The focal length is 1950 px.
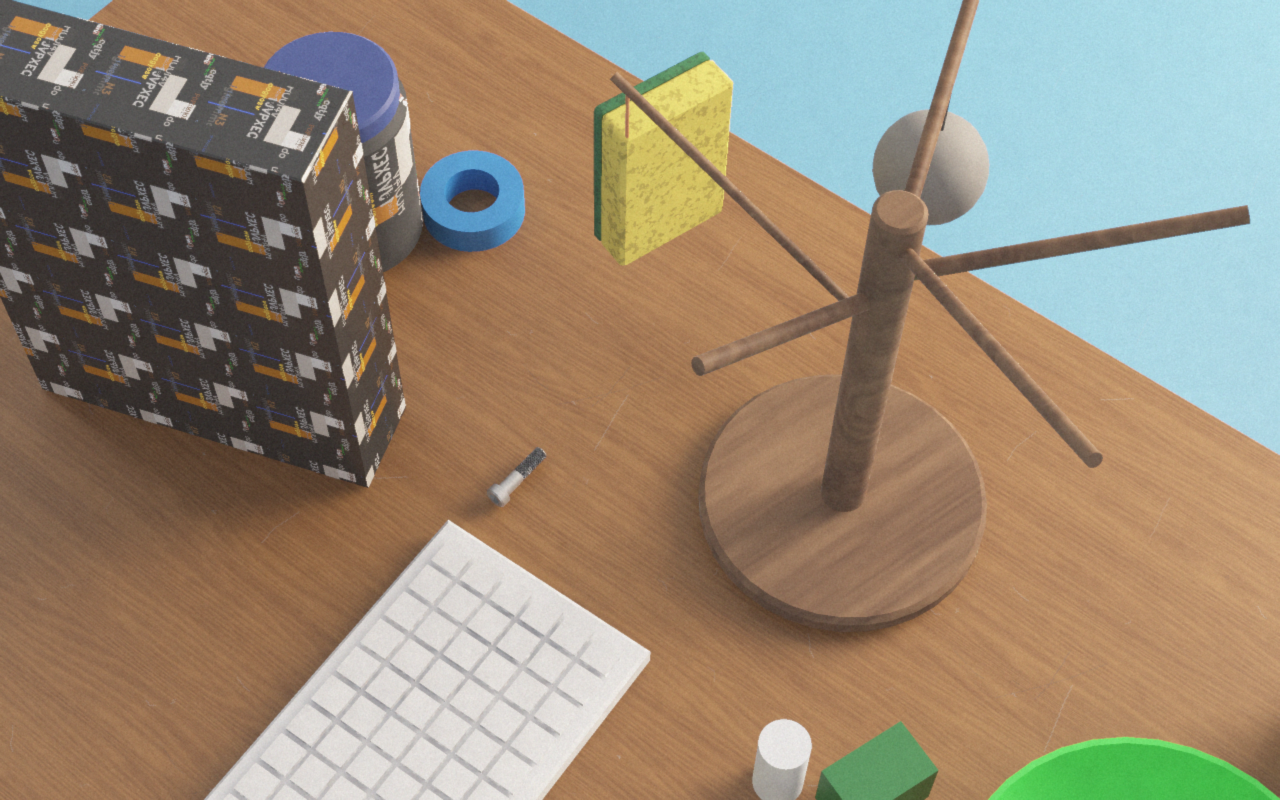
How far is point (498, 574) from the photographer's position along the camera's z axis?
1.002 m

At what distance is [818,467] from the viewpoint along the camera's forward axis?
104.2cm

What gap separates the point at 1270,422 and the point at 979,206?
35.6 cm

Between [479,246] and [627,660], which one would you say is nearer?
[627,660]

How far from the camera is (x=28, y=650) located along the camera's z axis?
99.4 centimetres

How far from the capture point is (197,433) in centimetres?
106.0

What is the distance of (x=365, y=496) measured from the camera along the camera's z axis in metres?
1.045

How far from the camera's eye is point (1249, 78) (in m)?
2.059

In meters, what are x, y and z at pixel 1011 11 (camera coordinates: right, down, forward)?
(0.401, -0.420, 2.107)

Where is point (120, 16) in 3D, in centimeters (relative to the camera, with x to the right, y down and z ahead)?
(-32.7, -24.1, 122.7)

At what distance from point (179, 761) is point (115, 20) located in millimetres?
503

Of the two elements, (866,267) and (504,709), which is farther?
(504,709)

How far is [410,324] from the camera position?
110.5 centimetres

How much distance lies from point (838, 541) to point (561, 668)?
16.1 centimetres

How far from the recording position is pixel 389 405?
104.2 cm

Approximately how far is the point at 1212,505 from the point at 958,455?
0.139 meters

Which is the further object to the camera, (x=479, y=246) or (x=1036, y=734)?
(x=479, y=246)
